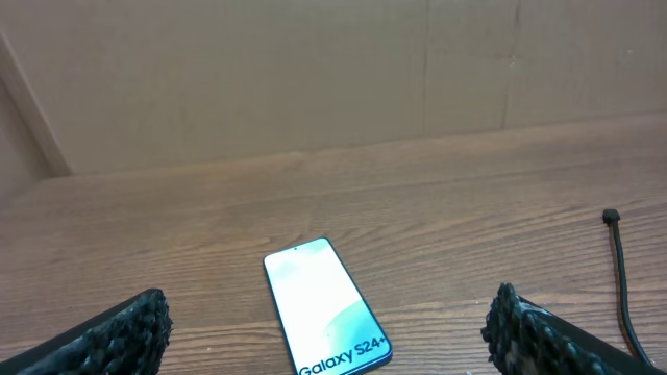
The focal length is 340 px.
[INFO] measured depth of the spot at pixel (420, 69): 569 millimeters
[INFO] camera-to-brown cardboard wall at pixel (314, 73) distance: 566 millimeters
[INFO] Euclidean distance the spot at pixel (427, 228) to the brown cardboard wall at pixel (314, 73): 329 millimeters
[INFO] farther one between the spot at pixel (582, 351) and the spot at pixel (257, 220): the spot at pixel (257, 220)
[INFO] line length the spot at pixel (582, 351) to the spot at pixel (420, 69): 564 millimeters
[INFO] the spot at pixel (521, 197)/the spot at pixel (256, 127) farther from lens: the spot at pixel (256, 127)
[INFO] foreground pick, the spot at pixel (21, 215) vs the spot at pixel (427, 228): the spot at pixel (427, 228)
